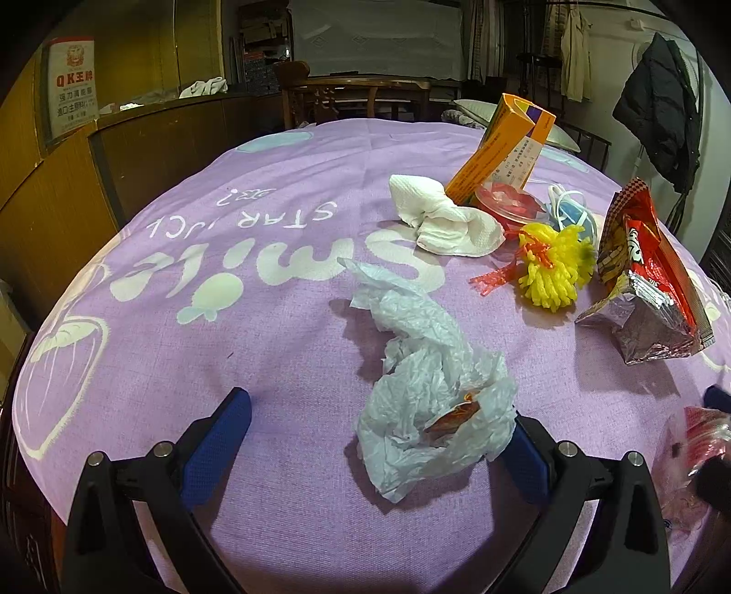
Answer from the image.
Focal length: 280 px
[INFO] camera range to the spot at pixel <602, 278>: 13.9 centimeters
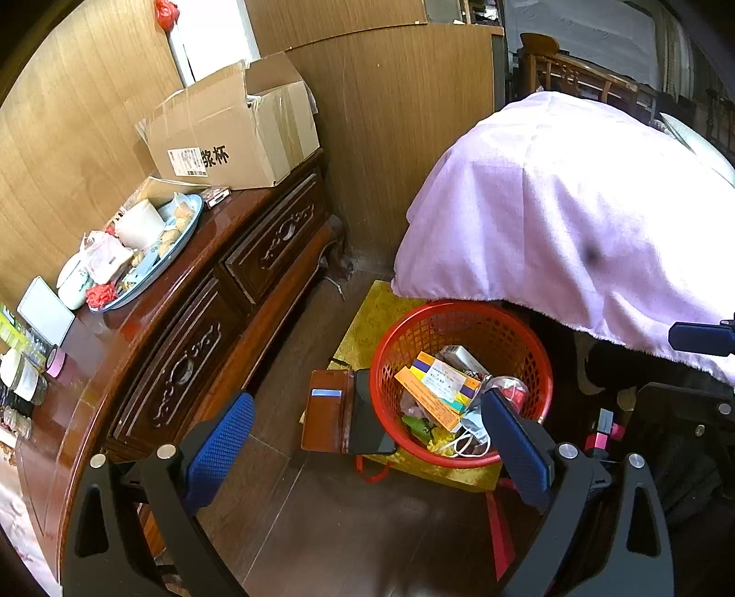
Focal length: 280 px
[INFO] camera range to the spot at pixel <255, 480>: 54.9 centimeters
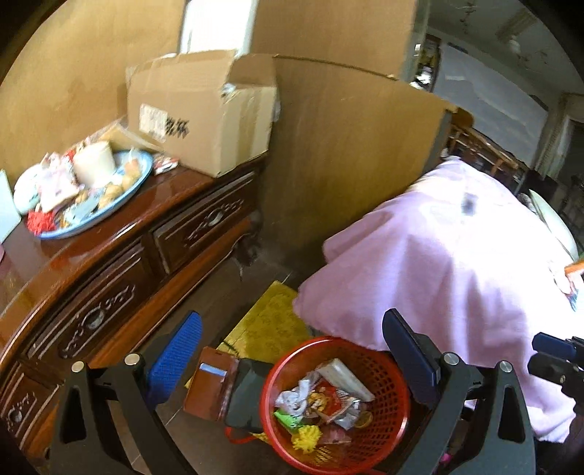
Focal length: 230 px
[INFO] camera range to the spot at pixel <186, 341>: 9.2 centimeters
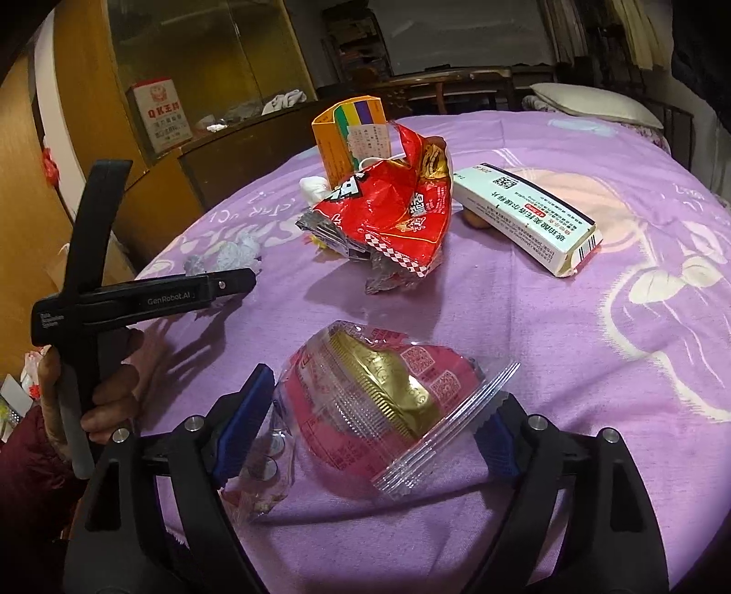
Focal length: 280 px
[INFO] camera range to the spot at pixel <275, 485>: 8.8 centimeters
